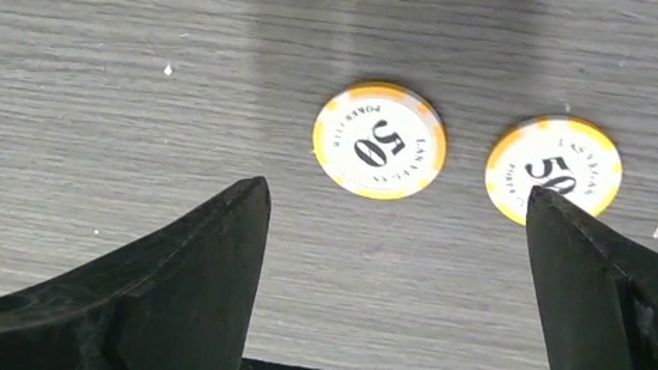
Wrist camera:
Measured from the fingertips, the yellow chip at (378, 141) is 36 millimeters away.
